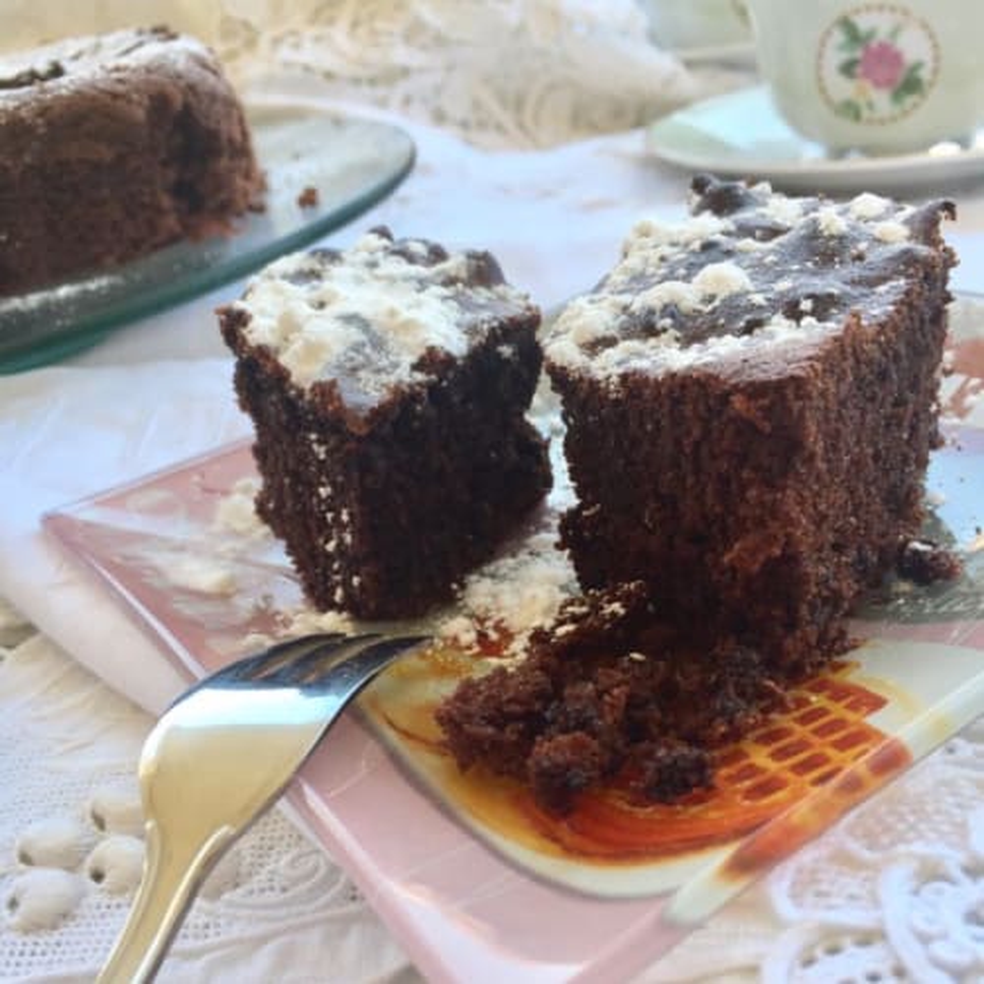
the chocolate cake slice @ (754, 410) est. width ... 5.6 cm.
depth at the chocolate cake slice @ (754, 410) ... 26.8 cm.
